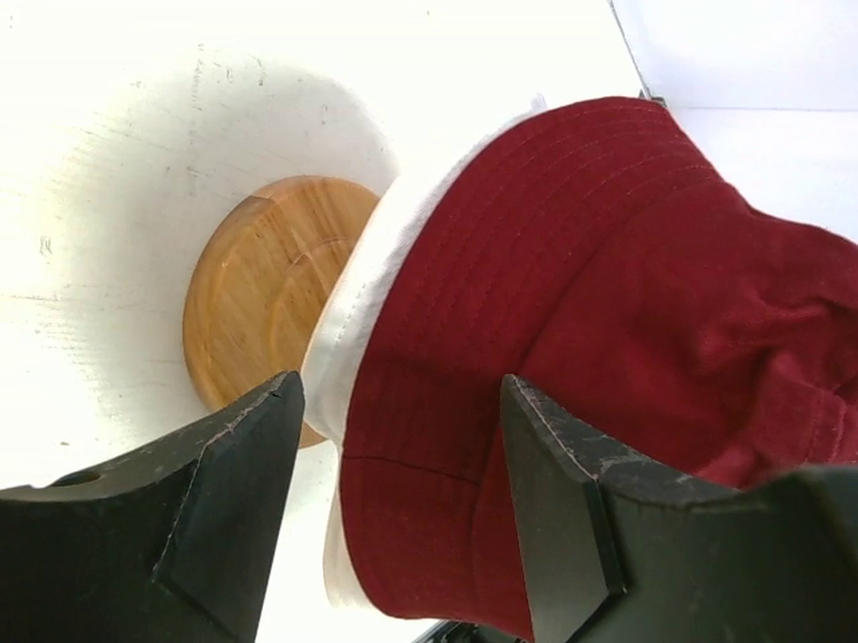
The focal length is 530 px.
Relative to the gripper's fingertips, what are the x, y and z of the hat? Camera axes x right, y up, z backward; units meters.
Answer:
(0.050, 0.037, 0.000)
